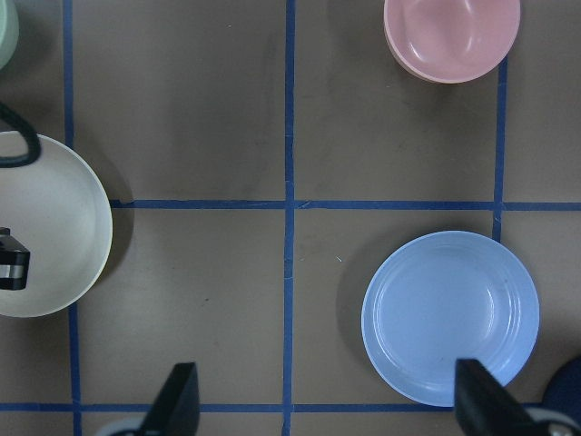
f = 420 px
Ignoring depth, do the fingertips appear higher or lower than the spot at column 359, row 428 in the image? In the image, the fingertips appear higher than the spot at column 359, row 428.
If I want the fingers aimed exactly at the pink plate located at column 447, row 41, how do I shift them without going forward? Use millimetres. About 156 millimeters right and 216 millimeters up.
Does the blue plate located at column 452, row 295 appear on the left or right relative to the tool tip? Right.
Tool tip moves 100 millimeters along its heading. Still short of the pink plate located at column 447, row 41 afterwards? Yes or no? Yes.
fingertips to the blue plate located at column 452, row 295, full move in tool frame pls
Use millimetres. Shift 171 millimeters right, 68 millimeters down and 322 millimeters forward.
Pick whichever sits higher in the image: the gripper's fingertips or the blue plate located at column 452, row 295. In the image, the blue plate located at column 452, row 295 appears higher than the gripper's fingertips.
